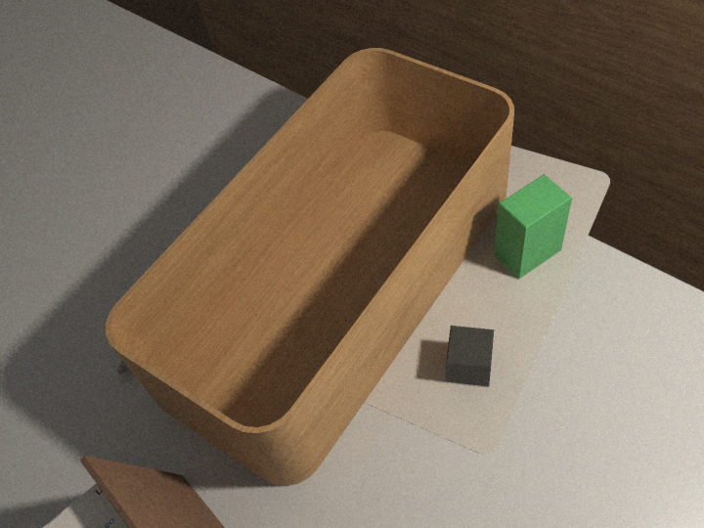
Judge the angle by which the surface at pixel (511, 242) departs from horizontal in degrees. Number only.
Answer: 90
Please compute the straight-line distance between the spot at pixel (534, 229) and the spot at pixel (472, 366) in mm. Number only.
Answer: 112
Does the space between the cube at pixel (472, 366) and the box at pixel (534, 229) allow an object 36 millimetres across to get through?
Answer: Yep
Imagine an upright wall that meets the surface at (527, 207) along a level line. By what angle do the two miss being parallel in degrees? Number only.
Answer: 90
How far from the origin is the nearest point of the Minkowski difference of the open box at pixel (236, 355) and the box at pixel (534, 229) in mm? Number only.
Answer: 19
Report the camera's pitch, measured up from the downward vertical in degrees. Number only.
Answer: 35
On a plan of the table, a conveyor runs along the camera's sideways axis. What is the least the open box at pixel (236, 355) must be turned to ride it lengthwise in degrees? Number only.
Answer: 56
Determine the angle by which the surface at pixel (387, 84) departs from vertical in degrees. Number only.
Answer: 0
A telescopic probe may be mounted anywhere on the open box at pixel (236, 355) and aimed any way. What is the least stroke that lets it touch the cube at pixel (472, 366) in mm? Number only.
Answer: 30
